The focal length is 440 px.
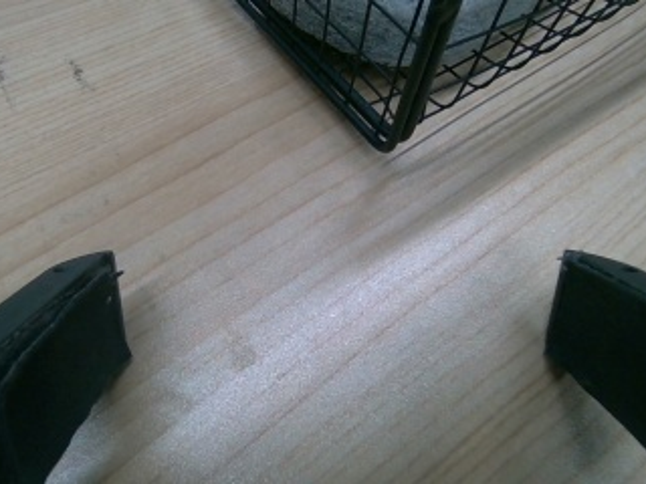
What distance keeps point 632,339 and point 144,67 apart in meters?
0.140

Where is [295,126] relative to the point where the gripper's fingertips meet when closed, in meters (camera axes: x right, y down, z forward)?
(-0.009, -0.040, 0.013)

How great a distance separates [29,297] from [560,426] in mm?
104

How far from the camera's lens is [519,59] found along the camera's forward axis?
142 millimetres

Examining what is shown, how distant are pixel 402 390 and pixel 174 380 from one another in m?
0.049

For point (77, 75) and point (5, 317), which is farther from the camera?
point (77, 75)

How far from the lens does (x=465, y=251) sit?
112mm

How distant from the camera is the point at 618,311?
7.5 centimetres

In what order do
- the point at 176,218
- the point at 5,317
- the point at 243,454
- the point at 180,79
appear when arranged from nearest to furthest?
the point at 5,317
the point at 243,454
the point at 176,218
the point at 180,79

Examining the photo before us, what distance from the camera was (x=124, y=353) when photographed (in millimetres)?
92

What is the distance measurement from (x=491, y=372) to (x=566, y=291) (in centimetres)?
2.5

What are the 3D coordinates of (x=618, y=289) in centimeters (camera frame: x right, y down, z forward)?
(4.8, 0.8, 7.5)

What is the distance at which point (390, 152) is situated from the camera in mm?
125

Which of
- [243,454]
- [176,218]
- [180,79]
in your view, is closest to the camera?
[243,454]

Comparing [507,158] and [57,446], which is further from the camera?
[507,158]

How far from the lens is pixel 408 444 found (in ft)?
0.299

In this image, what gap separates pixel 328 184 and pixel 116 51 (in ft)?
0.274

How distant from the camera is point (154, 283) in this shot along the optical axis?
0.333 feet

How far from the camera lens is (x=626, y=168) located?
12.7 cm

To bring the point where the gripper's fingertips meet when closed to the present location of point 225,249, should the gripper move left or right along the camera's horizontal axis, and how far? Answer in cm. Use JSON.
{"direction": "left", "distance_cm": 2.6}

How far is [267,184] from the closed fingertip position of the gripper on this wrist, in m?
0.027

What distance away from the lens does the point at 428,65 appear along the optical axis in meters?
0.089

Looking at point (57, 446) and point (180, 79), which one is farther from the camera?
point (180, 79)

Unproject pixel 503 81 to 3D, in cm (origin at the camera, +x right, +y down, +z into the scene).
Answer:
(5.5, -5.0, 13.9)

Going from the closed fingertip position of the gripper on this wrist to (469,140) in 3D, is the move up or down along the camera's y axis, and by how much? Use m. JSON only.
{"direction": "up", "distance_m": 0.036}

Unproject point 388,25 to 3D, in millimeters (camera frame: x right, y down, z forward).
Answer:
(16, -55, 112)

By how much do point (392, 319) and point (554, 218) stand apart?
0.052 meters
